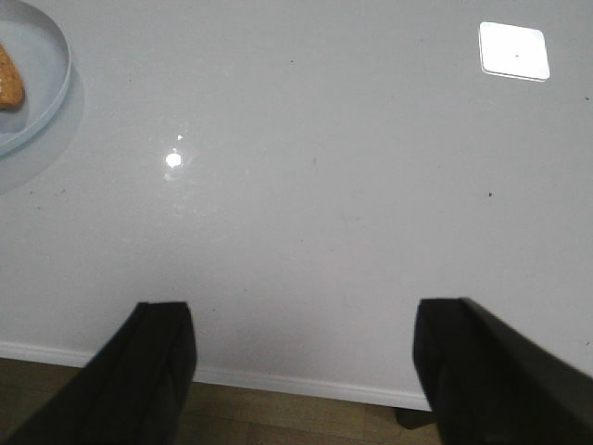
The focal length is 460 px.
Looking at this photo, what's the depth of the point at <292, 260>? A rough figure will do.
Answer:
Approx. 0.34 meters
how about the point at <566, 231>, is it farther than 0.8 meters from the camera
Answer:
No
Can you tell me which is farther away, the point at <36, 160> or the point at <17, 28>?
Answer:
The point at <17, 28>
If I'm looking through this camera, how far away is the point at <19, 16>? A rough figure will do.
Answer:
Approx. 0.43 meters
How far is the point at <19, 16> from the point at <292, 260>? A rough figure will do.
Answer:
Approx. 0.35 meters
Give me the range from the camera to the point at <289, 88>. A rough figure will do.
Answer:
Approx. 0.42 meters
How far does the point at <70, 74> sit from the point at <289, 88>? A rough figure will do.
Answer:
Approx. 0.19 meters
